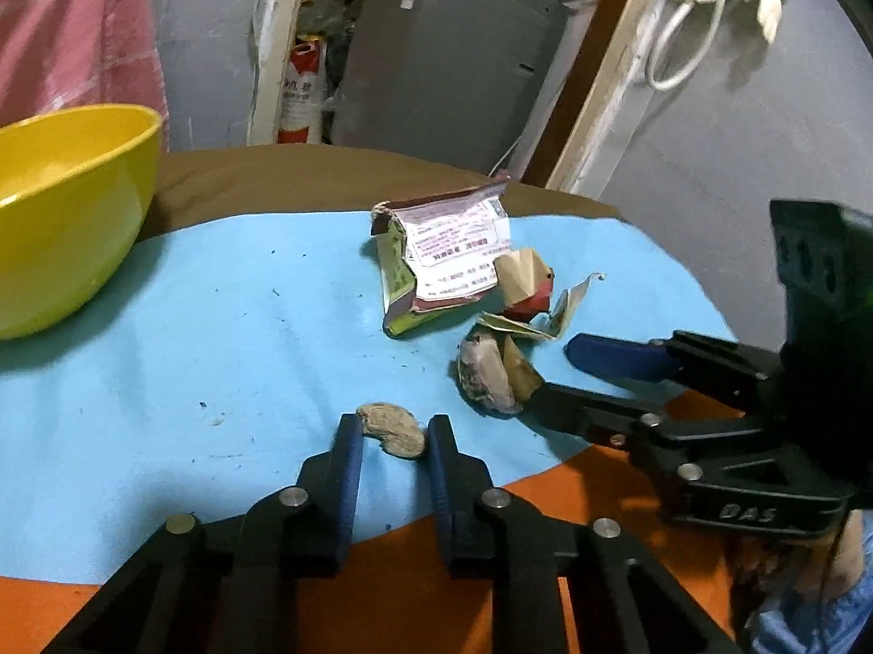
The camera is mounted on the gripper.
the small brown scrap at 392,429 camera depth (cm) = 12
